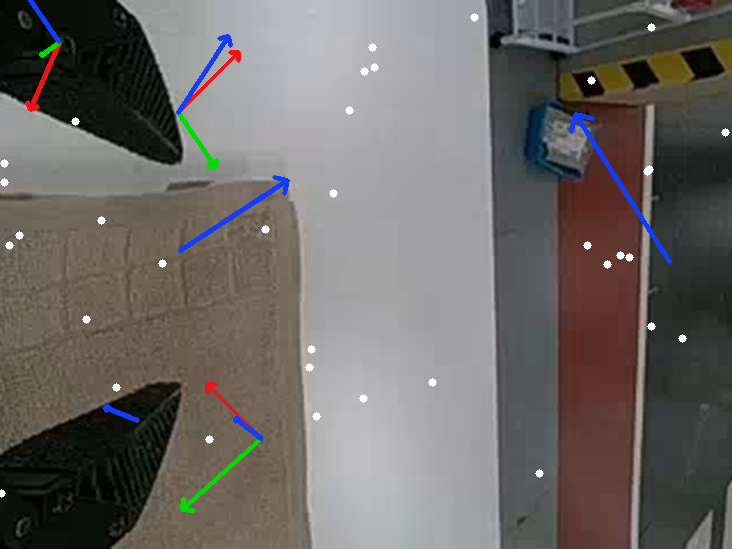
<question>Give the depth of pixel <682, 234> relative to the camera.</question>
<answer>117.7in.</answer>
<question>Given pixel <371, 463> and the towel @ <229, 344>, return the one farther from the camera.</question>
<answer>Pixel <371, 463>.</answer>
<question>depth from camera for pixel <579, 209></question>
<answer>85.9in.</answer>
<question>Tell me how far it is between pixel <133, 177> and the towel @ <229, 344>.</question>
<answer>4.4in.</answer>
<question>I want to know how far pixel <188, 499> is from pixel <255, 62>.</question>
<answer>10.6in.</answer>
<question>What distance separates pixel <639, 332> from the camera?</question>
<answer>106.5in.</answer>
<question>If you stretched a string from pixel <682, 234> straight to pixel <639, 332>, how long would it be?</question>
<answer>30.2in.</answer>
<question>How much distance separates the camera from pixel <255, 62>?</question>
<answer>11.8in.</answer>
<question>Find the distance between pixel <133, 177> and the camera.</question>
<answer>10.4in.</answer>
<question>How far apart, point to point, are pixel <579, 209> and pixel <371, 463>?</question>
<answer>81.4in.</answer>
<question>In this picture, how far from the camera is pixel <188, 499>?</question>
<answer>11.8in.</answer>
